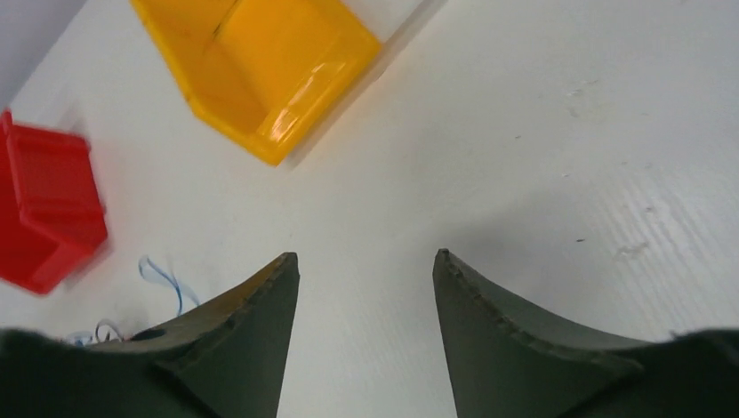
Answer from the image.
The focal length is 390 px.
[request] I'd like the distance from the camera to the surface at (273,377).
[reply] 4.3 inches
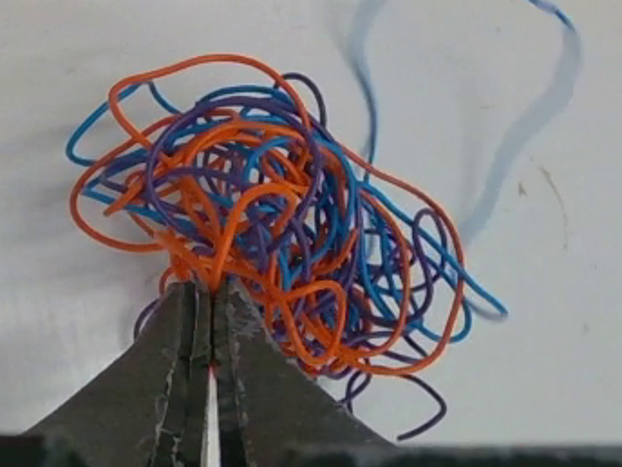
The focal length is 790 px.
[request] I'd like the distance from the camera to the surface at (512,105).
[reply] 13.6 inches
